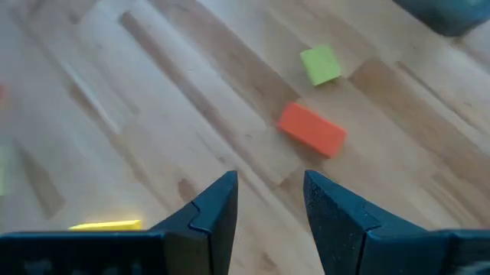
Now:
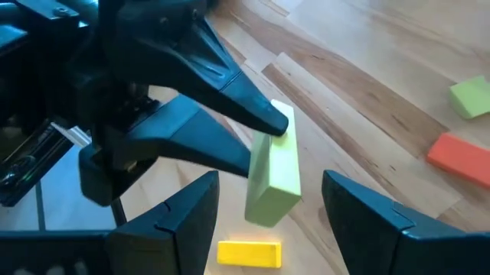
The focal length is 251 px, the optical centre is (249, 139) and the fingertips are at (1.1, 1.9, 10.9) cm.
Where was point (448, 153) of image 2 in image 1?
[297, 123]
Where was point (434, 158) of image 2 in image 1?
[284, 127]
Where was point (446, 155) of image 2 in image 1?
[295, 125]
